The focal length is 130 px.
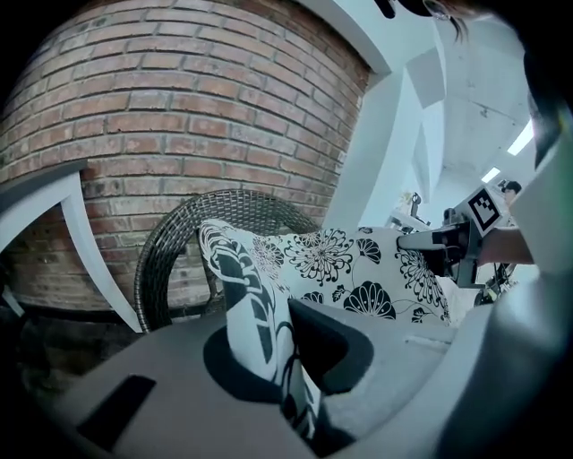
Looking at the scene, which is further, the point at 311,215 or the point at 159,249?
the point at 311,215

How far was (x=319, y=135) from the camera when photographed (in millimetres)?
488

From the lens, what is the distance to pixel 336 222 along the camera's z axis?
708mm

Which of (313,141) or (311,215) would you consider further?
(311,215)

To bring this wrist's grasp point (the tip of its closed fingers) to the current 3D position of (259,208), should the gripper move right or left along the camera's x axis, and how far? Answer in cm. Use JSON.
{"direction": "left", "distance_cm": 9.5}

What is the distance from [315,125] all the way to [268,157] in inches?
9.55

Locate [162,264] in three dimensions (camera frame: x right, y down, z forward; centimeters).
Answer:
(-24.6, 6.9, 21.4)

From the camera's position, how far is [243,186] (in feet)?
1.47

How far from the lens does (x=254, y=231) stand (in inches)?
17.92

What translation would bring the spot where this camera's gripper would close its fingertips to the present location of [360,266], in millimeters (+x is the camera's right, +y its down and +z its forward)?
(119, 8, 99)

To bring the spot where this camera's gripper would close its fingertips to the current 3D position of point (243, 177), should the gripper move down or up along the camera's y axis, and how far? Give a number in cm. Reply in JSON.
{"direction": "up", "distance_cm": 23.2}

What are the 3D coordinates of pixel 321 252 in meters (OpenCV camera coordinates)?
(0.067, 0.040, 0.242)

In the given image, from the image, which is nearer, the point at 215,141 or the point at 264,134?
the point at 215,141

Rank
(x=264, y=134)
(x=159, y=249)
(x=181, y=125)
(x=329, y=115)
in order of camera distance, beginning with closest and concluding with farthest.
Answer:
(x=159, y=249) < (x=181, y=125) < (x=264, y=134) < (x=329, y=115)

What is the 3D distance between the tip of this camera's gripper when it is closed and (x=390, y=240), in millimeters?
204

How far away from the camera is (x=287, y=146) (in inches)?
17.81

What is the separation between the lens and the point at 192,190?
0.36 metres

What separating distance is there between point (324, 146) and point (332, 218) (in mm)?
370

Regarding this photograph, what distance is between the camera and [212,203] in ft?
1.14

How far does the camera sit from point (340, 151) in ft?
1.91

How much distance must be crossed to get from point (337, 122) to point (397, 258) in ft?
2.00

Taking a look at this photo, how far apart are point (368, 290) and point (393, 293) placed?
40mm

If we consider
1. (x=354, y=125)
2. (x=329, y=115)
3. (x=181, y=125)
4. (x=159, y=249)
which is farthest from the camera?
(x=354, y=125)

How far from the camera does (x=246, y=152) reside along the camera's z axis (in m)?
0.40

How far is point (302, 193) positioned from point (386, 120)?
527mm

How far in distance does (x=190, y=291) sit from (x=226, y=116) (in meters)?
0.71

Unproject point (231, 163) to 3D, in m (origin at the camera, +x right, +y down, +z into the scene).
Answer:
(-0.170, -0.213, 0.390)
